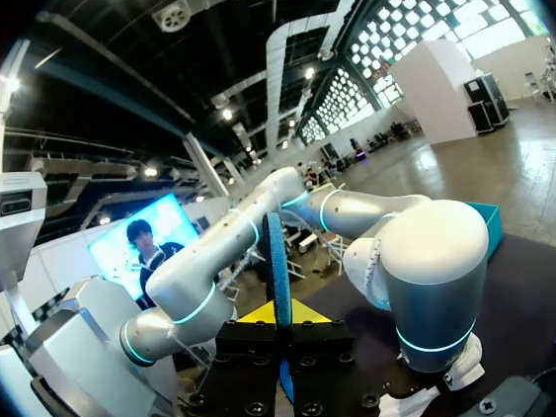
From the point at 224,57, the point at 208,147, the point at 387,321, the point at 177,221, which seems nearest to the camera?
the point at 387,321

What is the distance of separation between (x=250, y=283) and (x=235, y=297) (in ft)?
1.448

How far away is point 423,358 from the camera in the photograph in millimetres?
125

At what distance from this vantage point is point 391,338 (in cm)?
47.4

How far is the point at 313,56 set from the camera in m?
5.842

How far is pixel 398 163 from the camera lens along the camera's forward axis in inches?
206.91

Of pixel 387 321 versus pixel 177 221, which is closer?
pixel 387 321

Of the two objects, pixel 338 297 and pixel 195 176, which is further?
pixel 195 176

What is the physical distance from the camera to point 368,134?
7.374 meters

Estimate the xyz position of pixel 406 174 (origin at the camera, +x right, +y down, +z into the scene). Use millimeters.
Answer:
(2975, -850, 4148)

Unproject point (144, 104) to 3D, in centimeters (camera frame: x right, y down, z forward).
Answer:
(-331.6, -265.7, 392.0)

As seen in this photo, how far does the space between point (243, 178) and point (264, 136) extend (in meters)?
1.897

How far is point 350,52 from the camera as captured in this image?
5825mm

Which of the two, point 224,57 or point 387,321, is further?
point 224,57

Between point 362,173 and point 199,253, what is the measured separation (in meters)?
6.850

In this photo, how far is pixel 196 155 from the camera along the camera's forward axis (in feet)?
20.695

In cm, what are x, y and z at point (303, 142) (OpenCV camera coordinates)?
(104.1, -272.9, 826.7)

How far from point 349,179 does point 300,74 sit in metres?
4.053

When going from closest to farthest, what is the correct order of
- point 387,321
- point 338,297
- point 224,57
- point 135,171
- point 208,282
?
point 208,282
point 387,321
point 338,297
point 224,57
point 135,171

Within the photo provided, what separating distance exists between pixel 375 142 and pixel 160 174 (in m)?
8.143

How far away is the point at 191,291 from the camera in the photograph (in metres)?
0.332

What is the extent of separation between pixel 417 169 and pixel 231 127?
650.9 cm

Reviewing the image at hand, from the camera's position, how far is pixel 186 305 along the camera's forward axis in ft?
1.052
